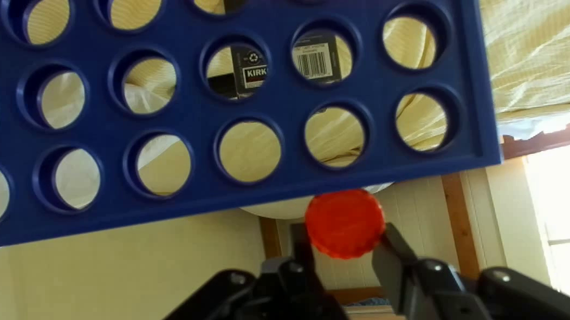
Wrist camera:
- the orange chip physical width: 3.0 cm
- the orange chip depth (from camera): 15.5 cm
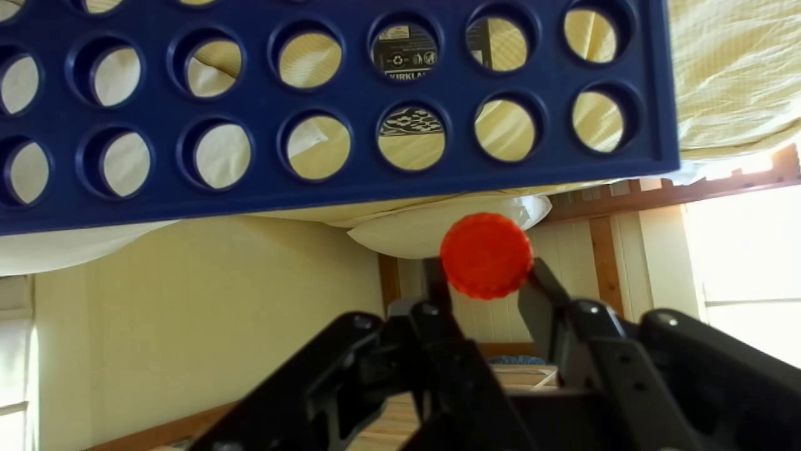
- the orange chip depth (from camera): 15.5 cm
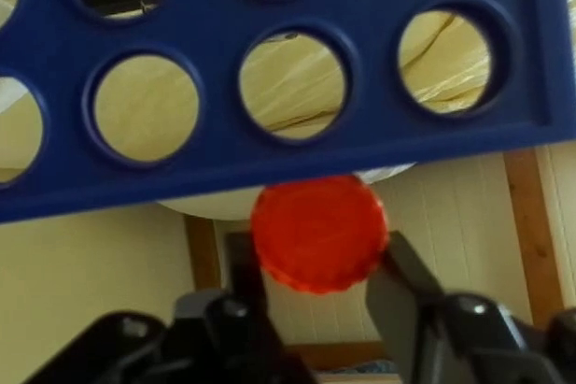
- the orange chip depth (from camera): 15.4 cm
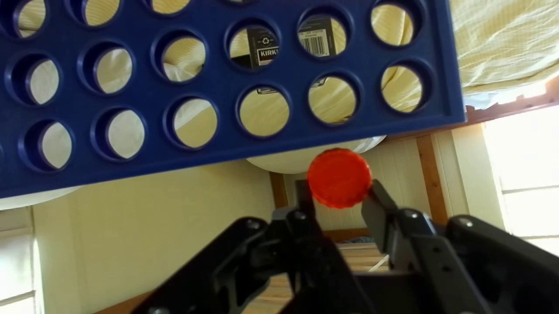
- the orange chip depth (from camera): 15.4 cm
